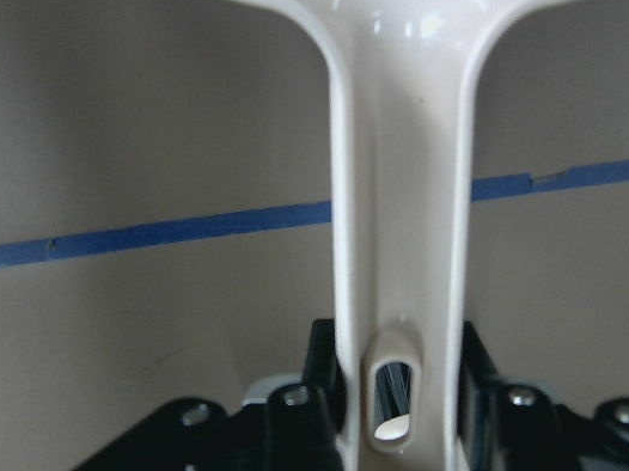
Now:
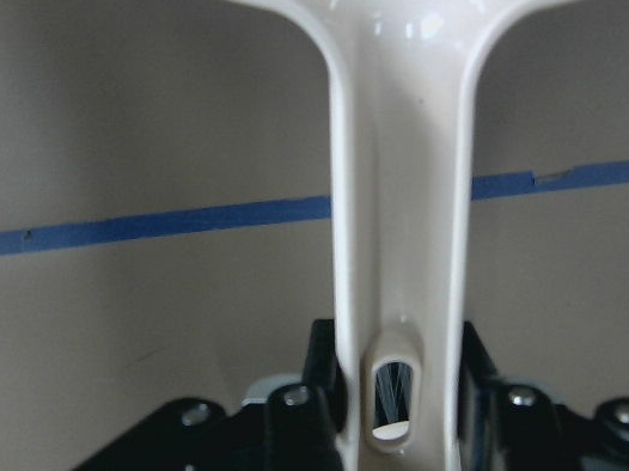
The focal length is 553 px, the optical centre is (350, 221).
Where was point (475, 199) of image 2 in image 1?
[474, 199]
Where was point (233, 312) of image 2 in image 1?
[248, 313]
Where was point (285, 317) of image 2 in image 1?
[297, 316]
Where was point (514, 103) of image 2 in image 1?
[512, 109]
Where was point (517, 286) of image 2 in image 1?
[517, 282]
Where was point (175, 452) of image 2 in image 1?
on the gripper
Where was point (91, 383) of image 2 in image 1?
[112, 384]
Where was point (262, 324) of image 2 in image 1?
[276, 324]
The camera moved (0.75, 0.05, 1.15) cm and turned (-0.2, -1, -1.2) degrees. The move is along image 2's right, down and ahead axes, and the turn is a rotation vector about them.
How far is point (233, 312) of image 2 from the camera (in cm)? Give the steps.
Same point in image 1: (248, 313)
Lens distortion: small
With the camera's turn undone = (248, 313) rotated by (0.2, 1, 1.2) degrees = (256, 309)
Parallax in x = 256 - 233 = 23 px
Pixels from centre = 256 - 350 = -94 px
Depth = (focal length * move right - pixels from centre * move ahead) / parallax = (553 * 0.75 - (-94) * 1.15) / 23 = (414.75 - (-108.1)) / 23 = 522.85 / 23 = 22.7 cm
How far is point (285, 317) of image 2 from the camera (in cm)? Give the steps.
Same point in image 1: (297, 316)
Lens distortion: small
With the camera's turn undone = (297, 316) rotated by (0.2, 1, 1.2) degrees = (305, 313)
Parallax in x = 305 - 285 = 20 px
Pixels from centre = 305 - 350 = -45 px
Depth = (focal length * move right - pixels from centre * move ahead) / parallax = (553 * 0.75 - (-45) * 1.15) / 20 = (414.75 - (-51.75)) / 20 = 466.5 / 20 = 23.3 cm
